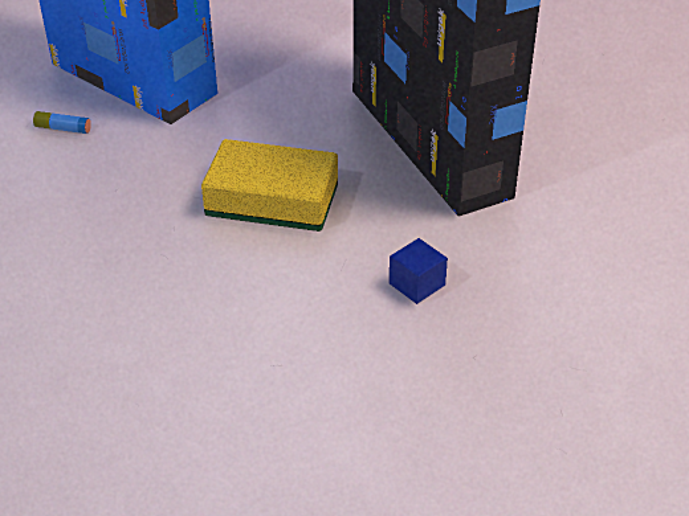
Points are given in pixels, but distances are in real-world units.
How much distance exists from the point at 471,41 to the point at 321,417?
0.941ft

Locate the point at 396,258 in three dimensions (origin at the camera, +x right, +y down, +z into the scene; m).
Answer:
(0.039, 0.001, 0.845)

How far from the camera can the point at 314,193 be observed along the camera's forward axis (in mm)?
897

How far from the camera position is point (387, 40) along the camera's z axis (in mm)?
950

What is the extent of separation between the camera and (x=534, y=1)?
0.82m

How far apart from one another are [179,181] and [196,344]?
191 mm

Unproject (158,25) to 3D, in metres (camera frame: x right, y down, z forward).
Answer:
(-0.156, -0.195, 0.952)

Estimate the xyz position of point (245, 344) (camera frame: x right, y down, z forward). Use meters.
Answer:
(-0.072, 0.063, 0.823)

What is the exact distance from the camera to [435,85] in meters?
0.89

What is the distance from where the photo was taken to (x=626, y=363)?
810 millimetres

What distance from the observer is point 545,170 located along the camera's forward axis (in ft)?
3.19

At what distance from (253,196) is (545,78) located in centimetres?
33.1

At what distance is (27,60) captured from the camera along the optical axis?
1101 millimetres

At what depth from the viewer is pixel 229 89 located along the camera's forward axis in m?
1.06

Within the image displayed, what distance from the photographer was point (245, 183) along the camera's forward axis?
907mm
